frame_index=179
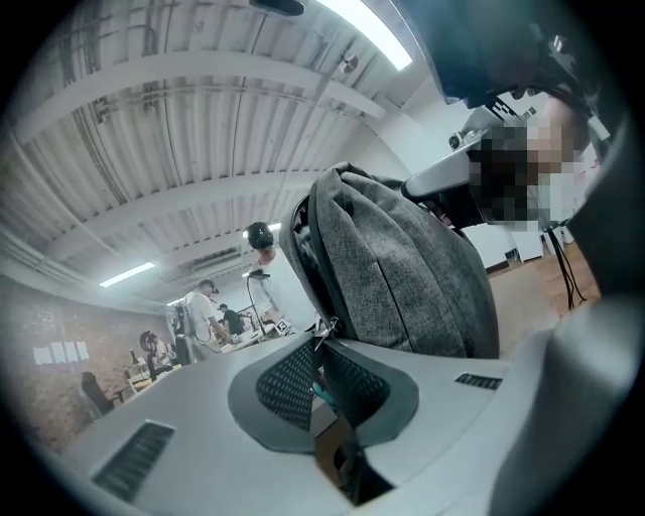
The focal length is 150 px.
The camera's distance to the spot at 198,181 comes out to 5.5 ft.
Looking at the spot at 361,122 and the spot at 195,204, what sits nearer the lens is the spot at 195,204.
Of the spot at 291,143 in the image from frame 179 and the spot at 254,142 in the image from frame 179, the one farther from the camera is the spot at 291,143 in the image from frame 179.
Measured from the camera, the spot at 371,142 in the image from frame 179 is 7.3 ft away.
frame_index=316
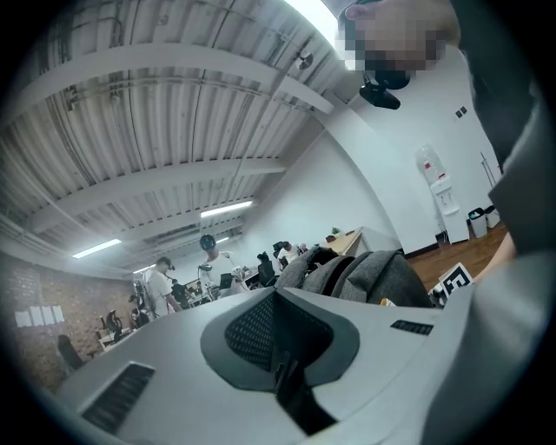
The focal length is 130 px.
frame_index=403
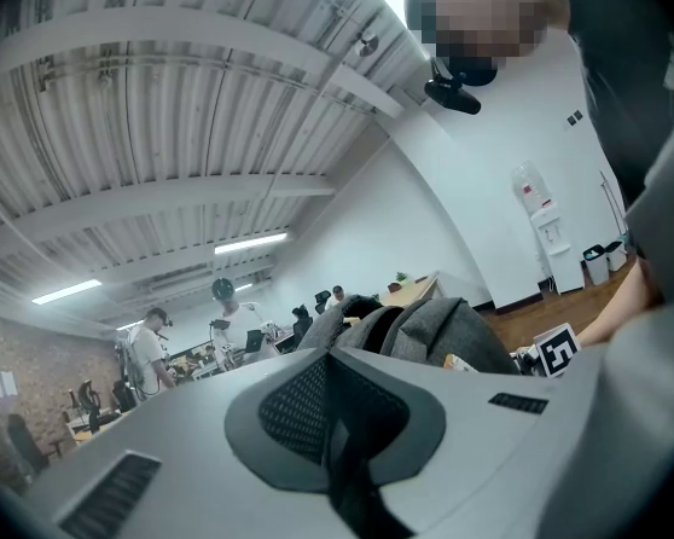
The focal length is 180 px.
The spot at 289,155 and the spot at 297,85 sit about 3.2 ft from each other.
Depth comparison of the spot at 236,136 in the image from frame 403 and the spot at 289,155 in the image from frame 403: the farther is the spot at 289,155 in the image from frame 403.
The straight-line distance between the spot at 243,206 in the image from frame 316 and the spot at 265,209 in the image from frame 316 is 3.7 ft.
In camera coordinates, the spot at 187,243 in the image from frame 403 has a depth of 8.6 ft.
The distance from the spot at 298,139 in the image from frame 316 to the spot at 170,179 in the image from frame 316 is 8.3 ft.
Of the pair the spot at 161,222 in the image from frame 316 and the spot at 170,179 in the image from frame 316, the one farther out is the spot at 161,222 in the image from frame 316.
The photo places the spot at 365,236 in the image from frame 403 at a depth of 9.7 ft.
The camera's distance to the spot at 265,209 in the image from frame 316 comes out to 13.3 ft.
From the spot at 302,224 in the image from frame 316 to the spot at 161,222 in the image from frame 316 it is 11.6 ft.
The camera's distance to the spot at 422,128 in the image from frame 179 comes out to 4.7 ft.
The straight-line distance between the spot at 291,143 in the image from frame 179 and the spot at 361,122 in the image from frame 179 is 4.3 ft.
